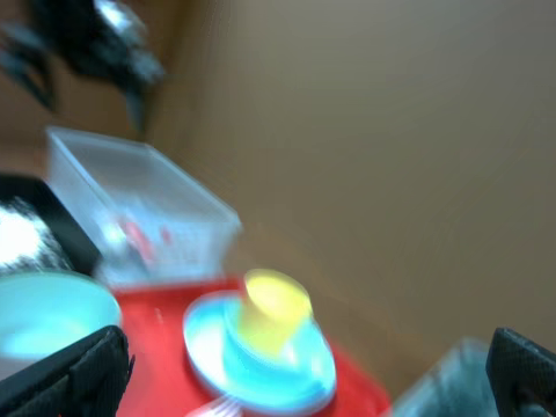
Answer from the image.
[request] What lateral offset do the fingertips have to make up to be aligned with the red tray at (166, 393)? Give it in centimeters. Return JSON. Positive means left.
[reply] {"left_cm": 13.3}
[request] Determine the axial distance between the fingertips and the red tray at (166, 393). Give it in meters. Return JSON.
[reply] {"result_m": 0.171}
